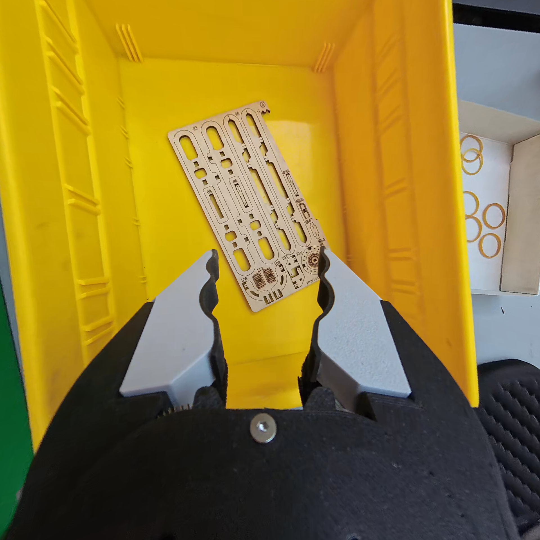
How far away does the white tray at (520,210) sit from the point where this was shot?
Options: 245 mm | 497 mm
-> 245 mm
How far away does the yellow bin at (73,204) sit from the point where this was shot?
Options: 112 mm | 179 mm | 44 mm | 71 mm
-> 112 mm
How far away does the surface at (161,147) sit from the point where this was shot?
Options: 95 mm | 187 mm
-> 187 mm
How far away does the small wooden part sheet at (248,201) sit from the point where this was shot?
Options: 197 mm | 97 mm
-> 197 mm
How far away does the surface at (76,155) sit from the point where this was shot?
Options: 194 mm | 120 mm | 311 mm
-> 120 mm
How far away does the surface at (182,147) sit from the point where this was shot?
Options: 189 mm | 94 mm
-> 189 mm
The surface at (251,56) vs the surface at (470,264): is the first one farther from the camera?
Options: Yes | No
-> No
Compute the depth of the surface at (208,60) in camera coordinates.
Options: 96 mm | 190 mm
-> 190 mm
